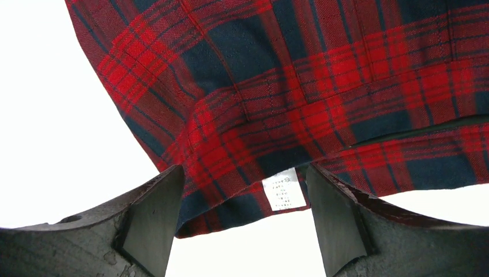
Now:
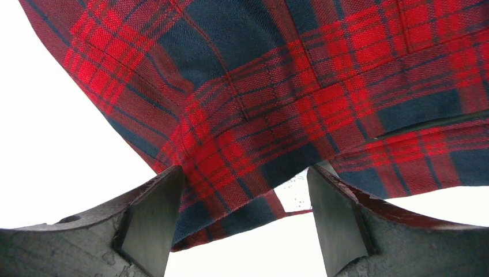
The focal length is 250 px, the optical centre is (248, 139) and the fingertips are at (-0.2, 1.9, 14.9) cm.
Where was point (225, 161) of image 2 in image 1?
[227, 153]
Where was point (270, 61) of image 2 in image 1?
[269, 77]
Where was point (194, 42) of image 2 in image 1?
[210, 58]
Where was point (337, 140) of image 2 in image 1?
[319, 145]
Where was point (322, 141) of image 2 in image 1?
[309, 145]
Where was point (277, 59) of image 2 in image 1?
[275, 76]
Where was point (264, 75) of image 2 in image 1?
[264, 87]
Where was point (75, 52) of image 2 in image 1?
[112, 58]
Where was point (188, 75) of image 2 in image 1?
[201, 84]
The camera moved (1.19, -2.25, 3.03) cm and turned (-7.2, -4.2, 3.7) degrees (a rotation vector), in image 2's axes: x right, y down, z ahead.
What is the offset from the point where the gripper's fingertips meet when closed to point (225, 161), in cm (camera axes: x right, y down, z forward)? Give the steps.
Match in image 1: (227, 153)
Lens distortion: small
Without the rotation = (227, 153) rotated by (7.2, 4.2, -3.7) degrees = (245, 122)
Parallax in y = 122 − 161 = -39 px
Pixels from centre = 122 − 139 = -17 px
Depth = (focal length × move down − pixels from centre × move ahead) / parallax = (250 × (-2.25) − (-17) × 3.03) / (-39) = (-562.5 − (-51.51)) / (-39) = -510.99 / (-39) = 13.1 cm
Right of the camera = (x − centre x) × depth / focal length = (225 − 248) × 13.1 / 250 = -1.2 cm
Down from the camera = (y − centre y) × depth / focal length = (161 − 139) × 13.1 / 250 = 1.2 cm
Offset = (right, down, depth) − fingertips = (-1.2, 1.2, 13.1) − (-0.2, 1.9, 14.9) = (-1.0, -0.7, -1.8) cm
Between the fingers? no
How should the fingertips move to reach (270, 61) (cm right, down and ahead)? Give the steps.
Match in image 1: (269, 77)
Lens distortion: small
Without the rotation = (269, 77) rotated by (7.2, 4.2, -3.7) degrees = (284, 40)
Parallax in y = 40 − 61 = -21 px
Pixels from centre = 40 − 139 = -99 px
Depth = (focal length × move down − pixels from centre × move ahead) / parallax = (250 × (-2.25) − (-99) × 3.03) / (-21) = (-562.5 − (-299.97)) / (-21) = -262.53 / (-21) = 12.5 cm
Right of the camera = (x − centre x) × depth / focal length = (270 − 248) × 12.5 / 250 = 1.1 cm
Down from the camera = (y − centre y) × depth / focal length = (61 − 139) × 12.5 / 250 = -3.9 cm
Offset = (right, down, depth) − fingertips = (1.1, -3.9, 12.5) − (-0.2, 1.9, 14.9) = (1.3, -5.8, -2.4) cm
Between the fingers? no
